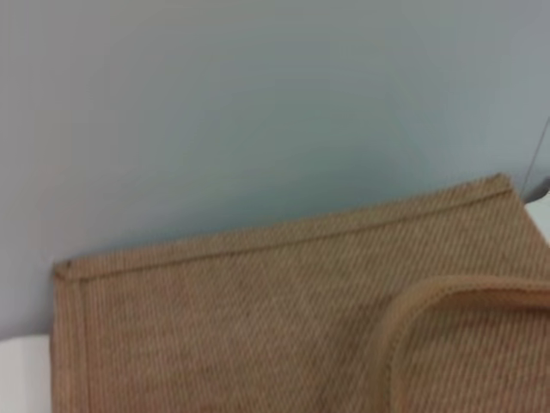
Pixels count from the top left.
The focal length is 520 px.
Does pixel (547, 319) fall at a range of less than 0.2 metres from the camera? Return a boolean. false
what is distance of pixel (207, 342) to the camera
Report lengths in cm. Somewhere near 22.9 centimetres.
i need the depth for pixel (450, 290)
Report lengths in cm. Maybe 24.8 centimetres.
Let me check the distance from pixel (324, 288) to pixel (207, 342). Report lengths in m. The distance is about 0.062 metres.
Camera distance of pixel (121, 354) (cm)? Roughly 22.5 centimetres.
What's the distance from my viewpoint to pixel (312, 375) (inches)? Estimated at 8.6 inches.
